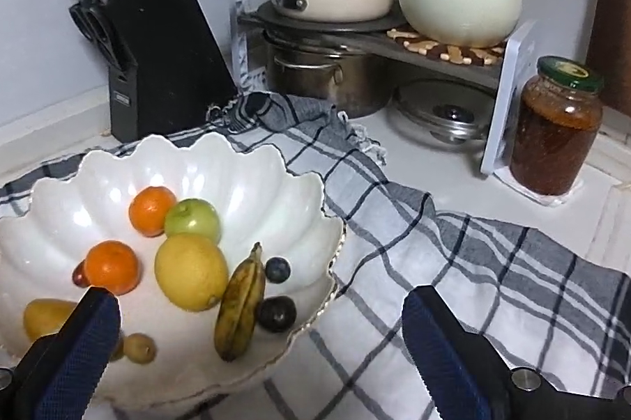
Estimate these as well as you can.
Q1. Moving from the small orange seen at (150, 202) to the small dark round fruit seen at (275, 312), does the horizontal pixel coordinate increase?
A1. yes

Q2. Looking at this photo's reflection in a mirror, which side of the picture is the yellow round fruit seen at (189, 265) on, left or right?
A2. right

Q3. A curtain drawn across the picture starting from the right side would cover which first, the small dark round fruit seen at (275, 312) or the black knife block seen at (174, 79)?
A3. the small dark round fruit

